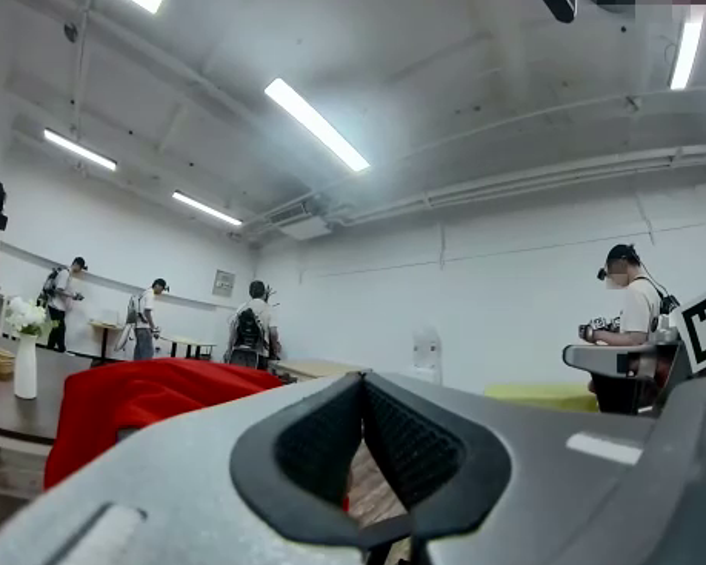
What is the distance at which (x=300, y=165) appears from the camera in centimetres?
309.9

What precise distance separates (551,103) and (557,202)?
1.269 m

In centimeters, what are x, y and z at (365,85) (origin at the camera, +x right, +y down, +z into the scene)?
(12.6, -221.5, 208.1)

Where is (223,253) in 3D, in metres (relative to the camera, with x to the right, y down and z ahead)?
(-3.060, -0.649, 5.068)

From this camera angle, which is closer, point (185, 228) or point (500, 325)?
point (500, 325)

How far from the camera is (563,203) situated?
2106mm

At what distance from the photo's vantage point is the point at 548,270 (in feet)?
6.998

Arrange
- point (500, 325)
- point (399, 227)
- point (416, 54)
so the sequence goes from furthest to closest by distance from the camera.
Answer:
point (399, 227), point (500, 325), point (416, 54)

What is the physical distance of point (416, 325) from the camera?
9.643 ft

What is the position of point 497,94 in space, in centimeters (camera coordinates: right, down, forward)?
(170.2, -217.7, 192.7)

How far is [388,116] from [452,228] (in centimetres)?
171.4

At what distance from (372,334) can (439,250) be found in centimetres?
149.8

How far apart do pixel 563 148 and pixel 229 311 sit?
6.981 metres

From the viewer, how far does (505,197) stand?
2.569 meters

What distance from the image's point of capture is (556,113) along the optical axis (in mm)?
1766

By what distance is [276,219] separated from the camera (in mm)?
3968

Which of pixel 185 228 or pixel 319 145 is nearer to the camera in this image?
pixel 319 145

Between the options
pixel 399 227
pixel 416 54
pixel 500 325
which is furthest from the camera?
pixel 399 227

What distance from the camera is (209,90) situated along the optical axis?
1.874 metres

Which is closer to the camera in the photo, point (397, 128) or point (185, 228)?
point (397, 128)

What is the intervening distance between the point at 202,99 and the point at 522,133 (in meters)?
4.036

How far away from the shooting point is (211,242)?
15.834 ft

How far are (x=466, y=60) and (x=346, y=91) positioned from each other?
138.4 centimetres
